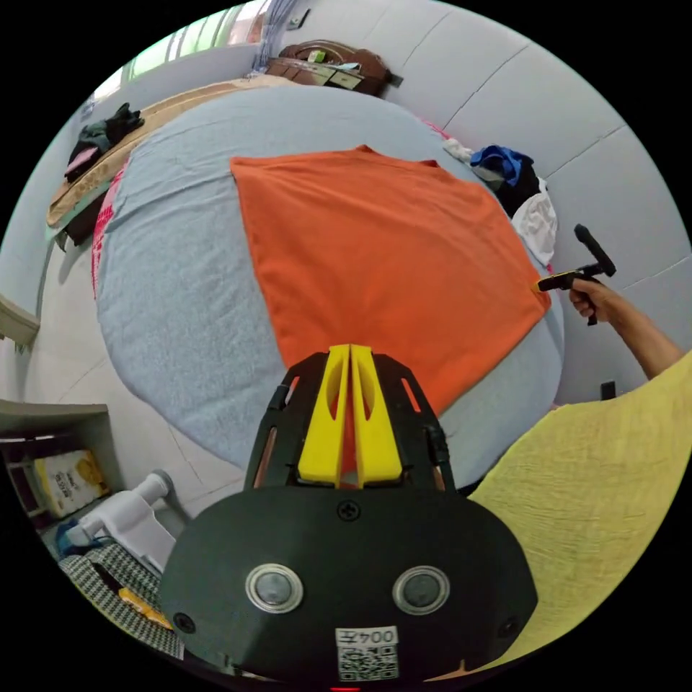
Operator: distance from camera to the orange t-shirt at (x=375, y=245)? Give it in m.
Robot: That's 0.267 m.
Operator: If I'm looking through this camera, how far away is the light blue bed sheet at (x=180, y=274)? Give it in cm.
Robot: That's 18.3 cm.
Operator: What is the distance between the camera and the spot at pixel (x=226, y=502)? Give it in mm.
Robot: 44 mm, roughly.
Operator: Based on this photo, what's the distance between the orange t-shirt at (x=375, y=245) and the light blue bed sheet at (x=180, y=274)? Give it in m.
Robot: About 0.261 m.
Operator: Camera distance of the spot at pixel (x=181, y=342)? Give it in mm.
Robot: The depth is 175 mm.
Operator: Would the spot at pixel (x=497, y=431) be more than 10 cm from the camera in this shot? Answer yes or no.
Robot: yes
